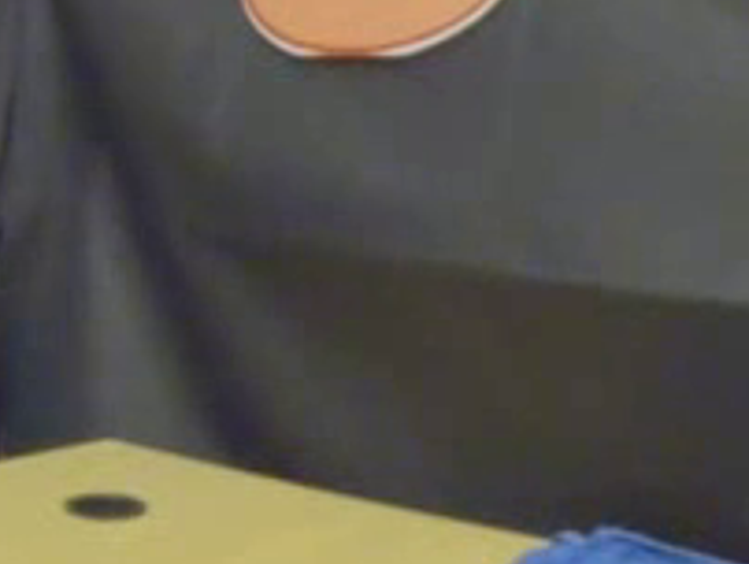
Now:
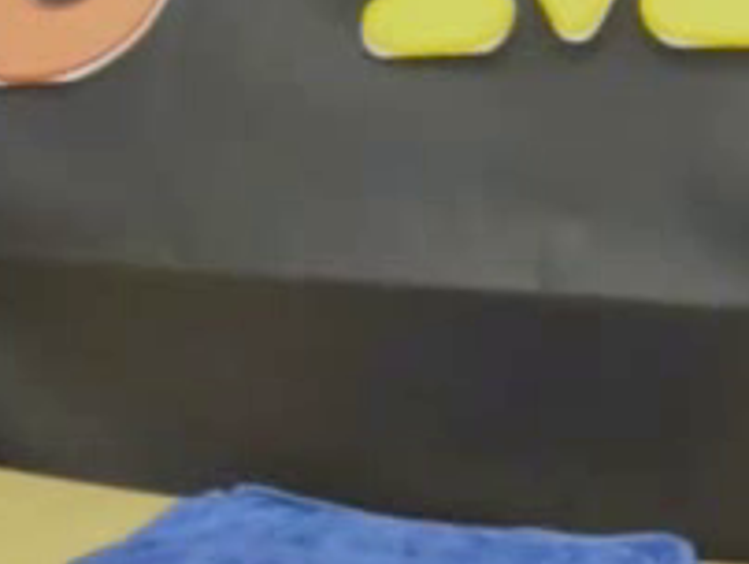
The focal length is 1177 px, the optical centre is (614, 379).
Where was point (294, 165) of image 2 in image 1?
[672, 168]
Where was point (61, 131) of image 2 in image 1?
[387, 112]
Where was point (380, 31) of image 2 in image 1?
out of view
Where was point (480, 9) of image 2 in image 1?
out of view
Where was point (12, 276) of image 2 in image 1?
[326, 272]
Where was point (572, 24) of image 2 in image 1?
out of view
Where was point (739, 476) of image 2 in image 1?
out of view
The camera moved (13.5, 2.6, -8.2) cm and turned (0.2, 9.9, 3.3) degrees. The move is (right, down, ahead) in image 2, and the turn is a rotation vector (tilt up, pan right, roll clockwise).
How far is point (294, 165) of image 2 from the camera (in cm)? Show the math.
Same point in image 1: (672, 168)
Lens distortion: too large to triangulate
Depth by eye ≈ 79.7 cm
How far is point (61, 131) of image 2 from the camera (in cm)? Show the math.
Same point in image 1: (387, 112)
Lens distortion: too large to triangulate
Depth by eye ≈ 85.4 cm
